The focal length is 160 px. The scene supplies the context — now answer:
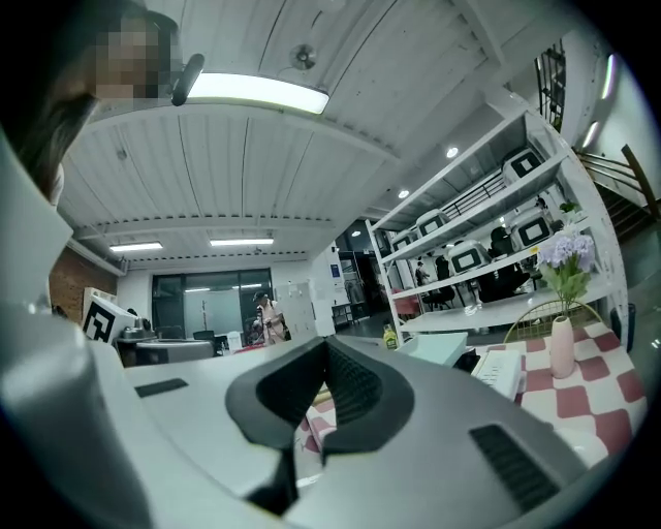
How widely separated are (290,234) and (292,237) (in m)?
0.188

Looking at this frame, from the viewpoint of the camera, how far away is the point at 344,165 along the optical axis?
2129mm

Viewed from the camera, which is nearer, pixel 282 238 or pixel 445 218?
pixel 445 218

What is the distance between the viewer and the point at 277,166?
1892mm

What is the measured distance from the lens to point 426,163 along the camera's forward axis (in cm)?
384.2

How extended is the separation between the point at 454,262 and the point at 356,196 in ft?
7.228

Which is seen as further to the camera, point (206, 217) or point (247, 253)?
point (247, 253)

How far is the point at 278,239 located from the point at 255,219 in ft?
3.600

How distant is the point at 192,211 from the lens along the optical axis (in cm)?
211.3

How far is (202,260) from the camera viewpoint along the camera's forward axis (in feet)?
12.396

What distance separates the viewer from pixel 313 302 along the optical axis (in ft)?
15.008

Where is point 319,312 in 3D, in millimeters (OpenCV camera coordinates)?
(-270, 1476, 4491)

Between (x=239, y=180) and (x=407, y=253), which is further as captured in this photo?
(x=239, y=180)

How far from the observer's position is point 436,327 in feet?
3.987

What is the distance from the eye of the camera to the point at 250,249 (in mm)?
4032

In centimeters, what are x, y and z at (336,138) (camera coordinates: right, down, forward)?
(9.4, -156.5, 166.9)

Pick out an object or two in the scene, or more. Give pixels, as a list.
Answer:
- pan (452,349)

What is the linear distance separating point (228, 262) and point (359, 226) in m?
5.247
